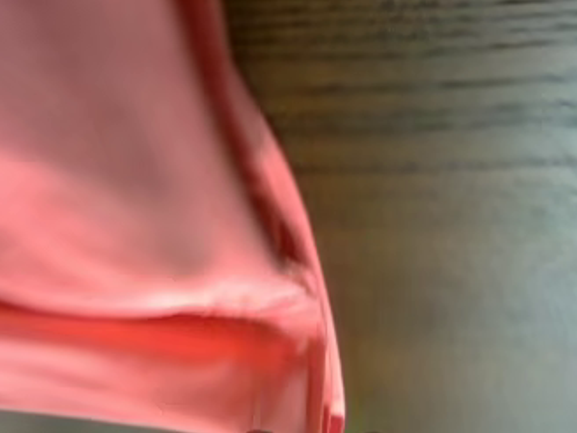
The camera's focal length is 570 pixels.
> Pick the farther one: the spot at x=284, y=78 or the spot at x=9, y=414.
spot at x=9, y=414
